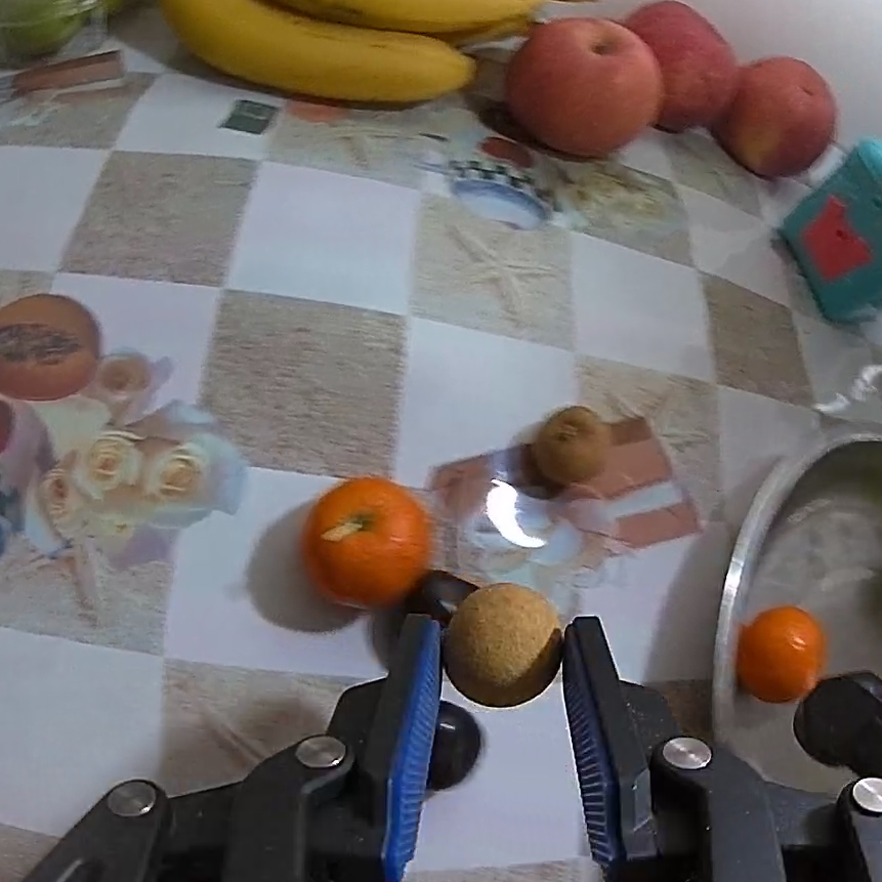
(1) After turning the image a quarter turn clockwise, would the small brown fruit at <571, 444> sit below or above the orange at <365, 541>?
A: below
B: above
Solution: A
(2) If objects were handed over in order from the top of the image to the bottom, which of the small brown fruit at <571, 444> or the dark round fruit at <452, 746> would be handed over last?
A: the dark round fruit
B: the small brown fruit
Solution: A
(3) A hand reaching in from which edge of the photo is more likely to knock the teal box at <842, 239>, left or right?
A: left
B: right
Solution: B
